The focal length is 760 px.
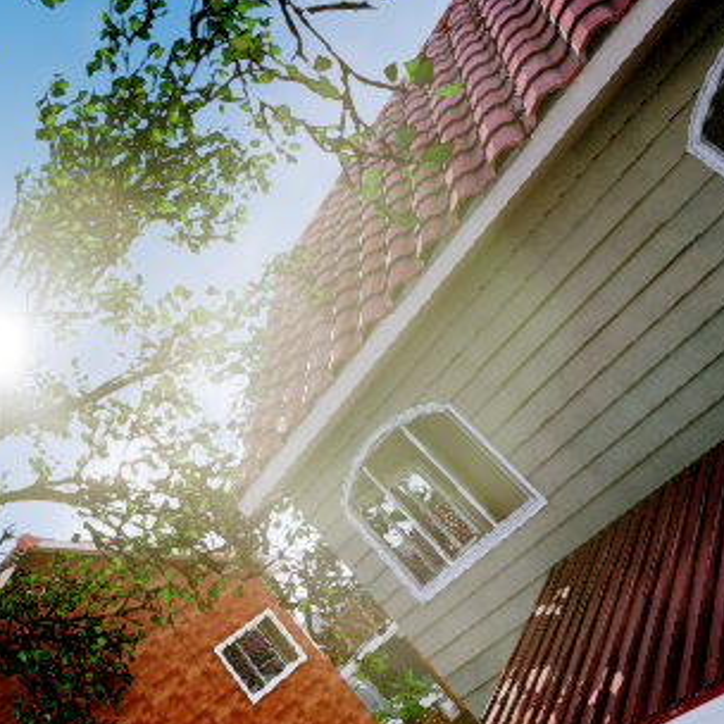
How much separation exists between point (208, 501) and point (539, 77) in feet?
21.7

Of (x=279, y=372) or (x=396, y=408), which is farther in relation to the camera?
(x=279, y=372)

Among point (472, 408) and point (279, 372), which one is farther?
point (279, 372)

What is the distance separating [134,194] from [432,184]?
12.0ft

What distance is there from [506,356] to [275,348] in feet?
12.7

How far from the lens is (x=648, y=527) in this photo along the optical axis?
6585mm

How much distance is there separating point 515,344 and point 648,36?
2715mm

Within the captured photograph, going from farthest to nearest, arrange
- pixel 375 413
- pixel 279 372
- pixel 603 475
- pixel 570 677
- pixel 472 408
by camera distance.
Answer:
pixel 279 372 → pixel 375 413 → pixel 472 408 → pixel 603 475 → pixel 570 677

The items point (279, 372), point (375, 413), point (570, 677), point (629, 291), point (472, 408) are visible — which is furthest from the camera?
point (279, 372)

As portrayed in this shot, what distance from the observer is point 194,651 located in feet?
53.3

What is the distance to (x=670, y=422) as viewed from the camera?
7004 mm

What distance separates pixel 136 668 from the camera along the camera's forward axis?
15.2 metres

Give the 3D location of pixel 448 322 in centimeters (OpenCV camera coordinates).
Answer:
(78, -39, 778)

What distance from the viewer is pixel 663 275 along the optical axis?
677cm

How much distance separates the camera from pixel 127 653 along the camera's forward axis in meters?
15.3

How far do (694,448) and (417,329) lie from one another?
8.43 feet

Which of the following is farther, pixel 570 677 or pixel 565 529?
pixel 565 529

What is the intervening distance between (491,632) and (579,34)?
570 centimetres

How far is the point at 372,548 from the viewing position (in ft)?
29.3

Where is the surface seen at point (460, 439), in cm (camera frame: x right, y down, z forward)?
(131, 110, 1150)

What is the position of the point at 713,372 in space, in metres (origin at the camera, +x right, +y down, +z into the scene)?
(2.69, 0.07, 6.76)

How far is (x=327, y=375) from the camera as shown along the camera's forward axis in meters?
8.26

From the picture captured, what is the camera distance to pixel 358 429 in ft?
28.4
